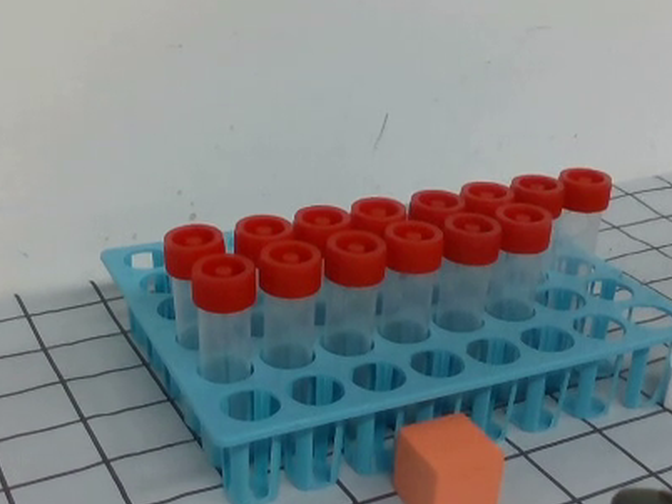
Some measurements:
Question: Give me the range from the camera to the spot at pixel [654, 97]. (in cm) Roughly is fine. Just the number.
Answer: 83

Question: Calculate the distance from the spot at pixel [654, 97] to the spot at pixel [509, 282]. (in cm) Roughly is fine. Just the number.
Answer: 38

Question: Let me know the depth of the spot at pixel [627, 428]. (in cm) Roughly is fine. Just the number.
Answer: 53

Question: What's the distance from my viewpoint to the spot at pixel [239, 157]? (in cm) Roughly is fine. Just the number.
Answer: 65

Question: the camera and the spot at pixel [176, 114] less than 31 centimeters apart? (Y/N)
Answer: N

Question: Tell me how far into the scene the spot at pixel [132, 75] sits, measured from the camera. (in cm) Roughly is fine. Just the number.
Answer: 59

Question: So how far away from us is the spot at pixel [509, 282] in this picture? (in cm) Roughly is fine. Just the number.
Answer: 52

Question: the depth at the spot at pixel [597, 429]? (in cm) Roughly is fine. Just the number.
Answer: 53

